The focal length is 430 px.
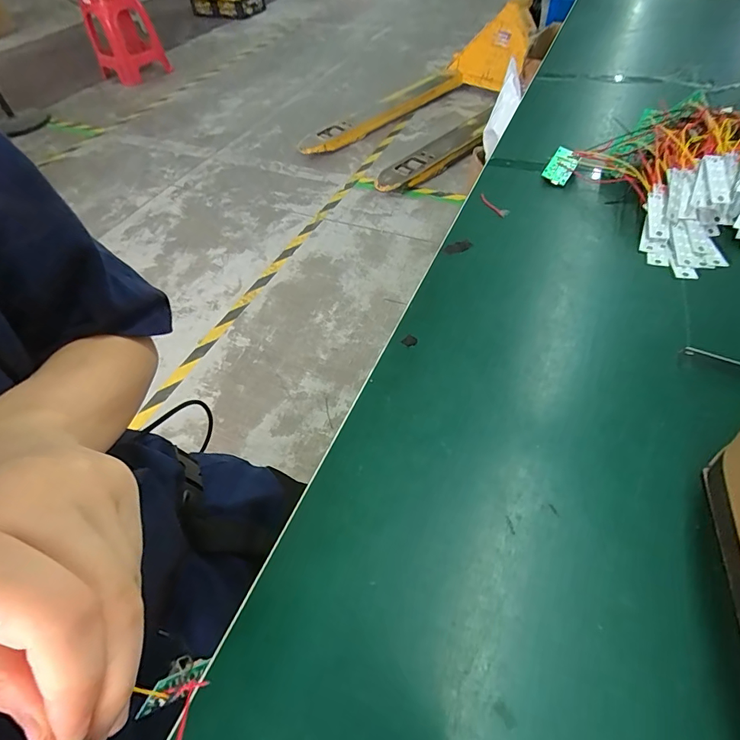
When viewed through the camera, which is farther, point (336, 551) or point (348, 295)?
point (348, 295)

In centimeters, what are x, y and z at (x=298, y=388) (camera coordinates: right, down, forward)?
(-21.0, 5.5, 126.0)

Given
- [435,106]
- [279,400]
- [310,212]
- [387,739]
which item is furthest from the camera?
[435,106]

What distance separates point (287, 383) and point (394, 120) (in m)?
1.952

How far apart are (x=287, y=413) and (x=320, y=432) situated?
117mm

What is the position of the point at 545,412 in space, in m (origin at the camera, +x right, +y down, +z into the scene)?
(0.115, 0.028, 0.281)

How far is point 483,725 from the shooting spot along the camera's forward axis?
18.4cm

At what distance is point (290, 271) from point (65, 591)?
5.297ft

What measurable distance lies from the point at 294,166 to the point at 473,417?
7.430 ft

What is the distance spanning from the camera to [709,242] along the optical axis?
0.361 metres

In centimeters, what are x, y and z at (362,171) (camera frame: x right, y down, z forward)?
(-3.5, -96.7, 208.5)

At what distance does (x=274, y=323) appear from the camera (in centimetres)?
145.6

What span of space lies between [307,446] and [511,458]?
0.922 metres

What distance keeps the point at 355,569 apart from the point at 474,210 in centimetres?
35.3

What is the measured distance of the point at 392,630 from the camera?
0.688 ft

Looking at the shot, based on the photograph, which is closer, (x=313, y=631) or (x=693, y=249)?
(x=313, y=631)

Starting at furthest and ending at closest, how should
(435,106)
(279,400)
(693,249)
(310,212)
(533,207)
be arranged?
1. (435,106)
2. (310,212)
3. (279,400)
4. (533,207)
5. (693,249)

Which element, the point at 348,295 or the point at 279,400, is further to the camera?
the point at 348,295

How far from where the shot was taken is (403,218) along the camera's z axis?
182.1 centimetres

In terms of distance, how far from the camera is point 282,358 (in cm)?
133.0

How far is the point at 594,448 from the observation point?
260 millimetres

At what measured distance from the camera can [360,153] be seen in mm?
2323

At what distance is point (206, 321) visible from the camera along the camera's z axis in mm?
1478
